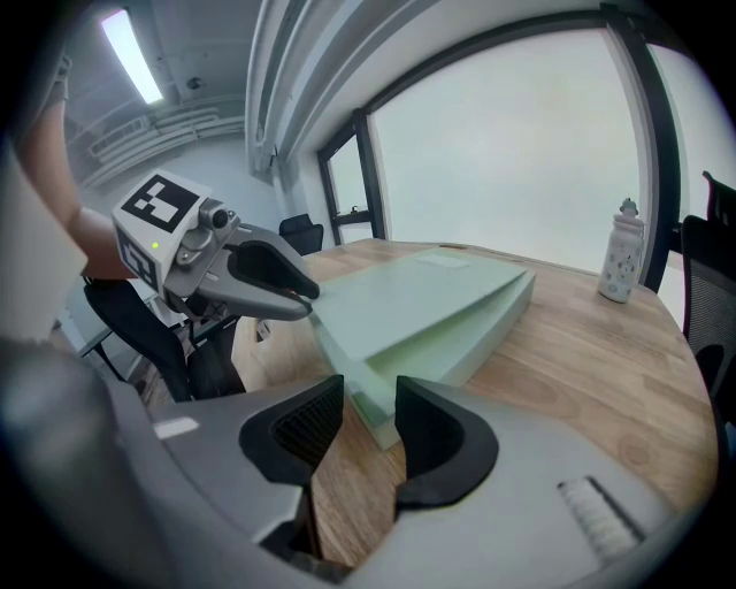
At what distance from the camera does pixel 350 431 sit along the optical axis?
12.6 cm

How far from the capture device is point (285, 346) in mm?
250

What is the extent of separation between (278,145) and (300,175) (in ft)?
1.862

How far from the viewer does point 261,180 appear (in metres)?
2.172

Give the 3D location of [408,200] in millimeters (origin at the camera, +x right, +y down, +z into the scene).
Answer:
(267, -659, 1154)

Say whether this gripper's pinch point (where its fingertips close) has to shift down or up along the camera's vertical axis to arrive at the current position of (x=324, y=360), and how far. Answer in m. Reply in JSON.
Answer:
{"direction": "down", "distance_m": 0.038}

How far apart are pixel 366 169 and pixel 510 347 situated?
1.515m

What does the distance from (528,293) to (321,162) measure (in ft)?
7.934

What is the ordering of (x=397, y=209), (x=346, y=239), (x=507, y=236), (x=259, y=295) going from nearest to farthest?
1. (x=259, y=295)
2. (x=507, y=236)
3. (x=397, y=209)
4. (x=346, y=239)

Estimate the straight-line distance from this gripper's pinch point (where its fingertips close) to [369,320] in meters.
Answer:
0.064

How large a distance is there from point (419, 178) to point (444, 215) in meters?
0.311

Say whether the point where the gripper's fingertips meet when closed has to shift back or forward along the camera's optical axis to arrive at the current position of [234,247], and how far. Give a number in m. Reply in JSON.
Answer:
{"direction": "forward", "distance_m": 0.033}

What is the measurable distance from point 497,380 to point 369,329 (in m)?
0.143

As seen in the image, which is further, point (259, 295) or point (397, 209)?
point (397, 209)

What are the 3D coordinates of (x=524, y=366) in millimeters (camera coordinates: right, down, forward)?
(169, 83, 145)

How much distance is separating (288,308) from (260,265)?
0.073 metres

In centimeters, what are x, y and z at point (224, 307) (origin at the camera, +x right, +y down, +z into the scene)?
(-12.2, 1.3, 11.8)

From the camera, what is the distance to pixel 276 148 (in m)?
1.716

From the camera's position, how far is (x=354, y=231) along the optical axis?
1.926 meters

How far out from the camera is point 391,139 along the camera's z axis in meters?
1.024

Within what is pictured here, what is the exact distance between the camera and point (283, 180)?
7.067ft

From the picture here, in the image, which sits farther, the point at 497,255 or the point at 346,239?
the point at 346,239

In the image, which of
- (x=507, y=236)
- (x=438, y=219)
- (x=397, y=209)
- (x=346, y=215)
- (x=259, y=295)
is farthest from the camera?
(x=346, y=215)

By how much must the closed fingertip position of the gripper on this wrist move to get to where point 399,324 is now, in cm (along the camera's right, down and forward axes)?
(3.1, -2.3, 4.4)

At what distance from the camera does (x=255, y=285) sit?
0.133 metres

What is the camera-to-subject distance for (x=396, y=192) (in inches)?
48.13
